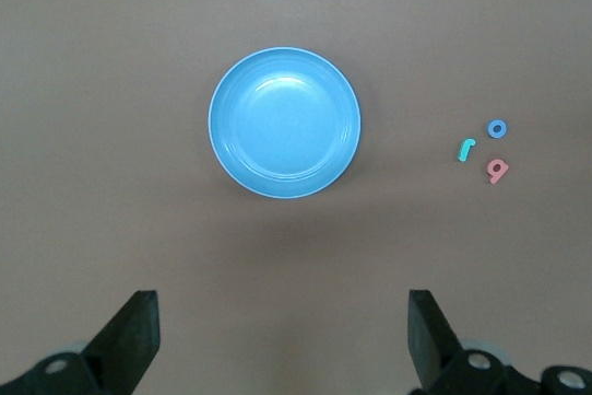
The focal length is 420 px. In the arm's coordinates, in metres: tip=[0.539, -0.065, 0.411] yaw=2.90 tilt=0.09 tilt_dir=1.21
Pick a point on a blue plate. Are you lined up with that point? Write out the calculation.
Blue plate: pixel (284, 120)
Spot straight below the gripper: (307, 130)
Offset right in the image ~ -0.030 m
Offset up in the image ~ 0.013 m
Image right, in the arm's axes = (cos(yaw), sin(yaw)) = (cos(2.90), sin(2.90)) = (-0.971, 0.239)
Image up, in the arm's axes = (-sin(yaw), cos(yaw)) = (-0.239, -0.971)
Move = offset right * image right + offset up * image up = -0.030 * (-0.971, 0.239) + 0.013 * (-0.239, -0.971) = (0.026, -0.020) m
Target = tip + move = (0.539, -0.065) + (0.026, -0.020) = (0.565, -0.085) m
Distance to move = sqrt(0.026**2 + (-0.020)**2) = 0.033 m
Lined up (within 0.02 m)? 0.033 >= 0.02, so no
